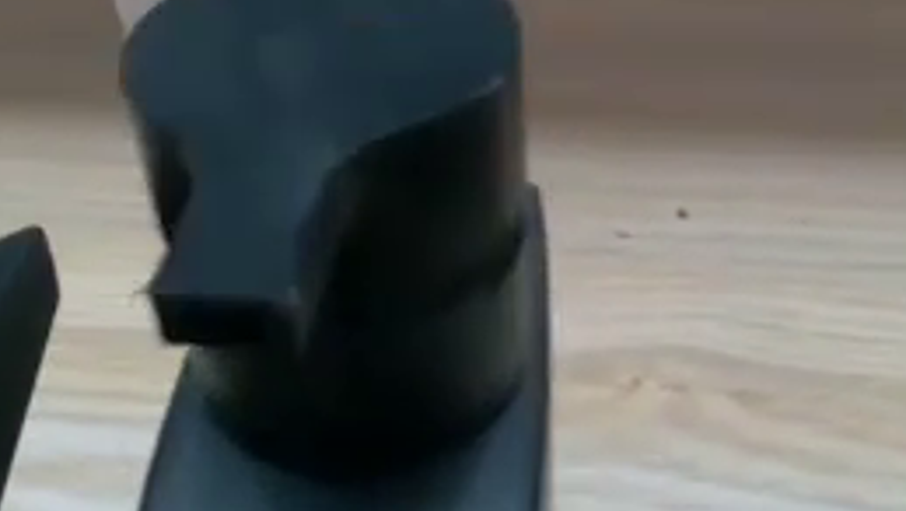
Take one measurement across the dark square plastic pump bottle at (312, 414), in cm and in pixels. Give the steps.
True size ≈ 3.6 cm
Endpoints: (164, 416), (546, 413)
Size in pixels = √((546 − 164)² + (416 − 413)²) = 382 px
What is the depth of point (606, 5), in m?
0.369
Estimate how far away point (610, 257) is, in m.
0.287
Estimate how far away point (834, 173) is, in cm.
30.4
